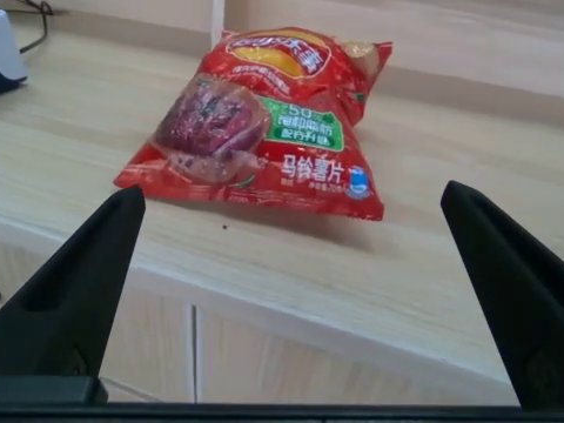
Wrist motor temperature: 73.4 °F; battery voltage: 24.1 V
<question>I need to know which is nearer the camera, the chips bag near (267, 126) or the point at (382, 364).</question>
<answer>The point at (382, 364)</answer>
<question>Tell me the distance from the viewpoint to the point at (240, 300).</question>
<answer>Approximately 20.7 cm</answer>
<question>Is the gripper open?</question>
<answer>Yes, it is</answer>
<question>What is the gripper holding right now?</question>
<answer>Nothing</answer>
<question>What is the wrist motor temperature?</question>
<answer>The wrist motor temperature is 73.4 °F.</answer>
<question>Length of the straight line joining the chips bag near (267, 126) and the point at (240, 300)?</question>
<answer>Approximately 10.6 cm</answer>
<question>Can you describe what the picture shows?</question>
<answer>A red snack packet with Chinese writing lies on a pale wood-look surface, with two black gripper fingers in the foreground.</answer>
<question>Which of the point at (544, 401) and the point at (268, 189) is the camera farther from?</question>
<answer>The point at (268, 189)</answer>
